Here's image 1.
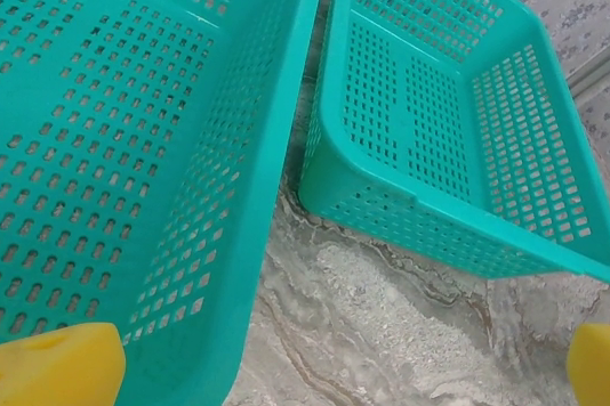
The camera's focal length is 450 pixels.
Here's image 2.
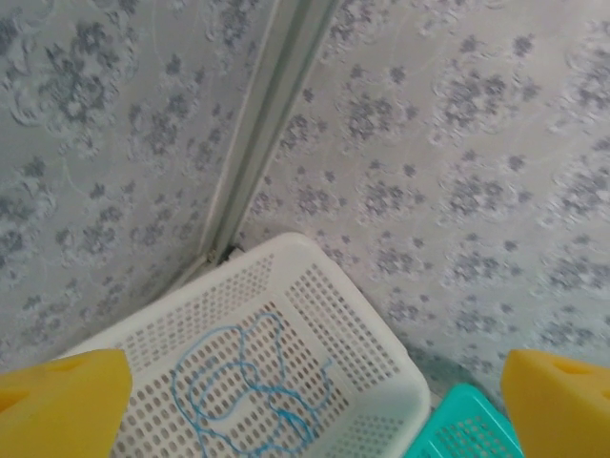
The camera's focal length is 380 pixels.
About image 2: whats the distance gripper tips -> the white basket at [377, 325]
The gap from the gripper tips to the white basket at [377, 325] is around 369 millimeters.
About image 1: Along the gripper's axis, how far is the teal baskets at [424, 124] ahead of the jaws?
Looking down the gripper's axis, the fingertips are behind the teal baskets at [424, 124] by 377 millimeters.
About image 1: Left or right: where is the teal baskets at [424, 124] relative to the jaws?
Relative to the gripper, the teal baskets at [424, 124] are on the right.
